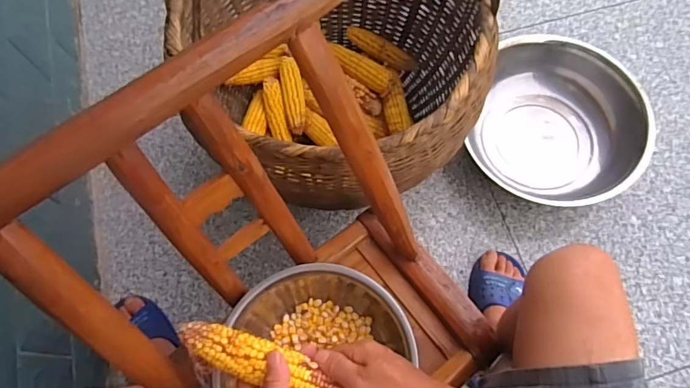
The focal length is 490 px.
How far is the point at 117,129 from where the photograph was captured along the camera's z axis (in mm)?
372

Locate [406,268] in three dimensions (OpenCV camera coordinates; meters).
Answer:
(0.082, 0.100, 0.652)

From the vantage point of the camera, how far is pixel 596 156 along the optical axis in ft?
3.375

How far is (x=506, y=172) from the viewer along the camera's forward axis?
41.03 inches

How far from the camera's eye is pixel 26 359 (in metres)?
0.678

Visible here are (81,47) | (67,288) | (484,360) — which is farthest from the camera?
(81,47)

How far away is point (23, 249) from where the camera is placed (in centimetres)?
38.1

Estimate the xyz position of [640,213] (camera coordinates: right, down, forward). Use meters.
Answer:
(0.612, 0.040, 1.009)

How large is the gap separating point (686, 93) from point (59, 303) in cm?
129.2

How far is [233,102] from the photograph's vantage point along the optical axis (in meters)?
1.012

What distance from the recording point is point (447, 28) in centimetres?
95.8

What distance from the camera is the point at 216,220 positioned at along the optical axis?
1.009 meters

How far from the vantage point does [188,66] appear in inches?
15.45

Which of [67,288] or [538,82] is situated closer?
[67,288]

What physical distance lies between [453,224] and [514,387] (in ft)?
1.787

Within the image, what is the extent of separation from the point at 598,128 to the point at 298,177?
0.704m

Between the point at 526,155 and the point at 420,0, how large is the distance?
398 millimetres

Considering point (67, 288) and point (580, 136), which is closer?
point (67, 288)

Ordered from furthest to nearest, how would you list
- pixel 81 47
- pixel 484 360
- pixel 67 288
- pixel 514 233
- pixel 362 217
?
pixel 81 47 → pixel 514 233 → pixel 362 217 → pixel 484 360 → pixel 67 288

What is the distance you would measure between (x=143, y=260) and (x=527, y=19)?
41.59 inches

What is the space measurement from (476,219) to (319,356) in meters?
0.593

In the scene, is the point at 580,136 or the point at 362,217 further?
the point at 580,136

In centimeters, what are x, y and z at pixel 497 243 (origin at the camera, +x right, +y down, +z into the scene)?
(30.5, 10.0, 97.7)
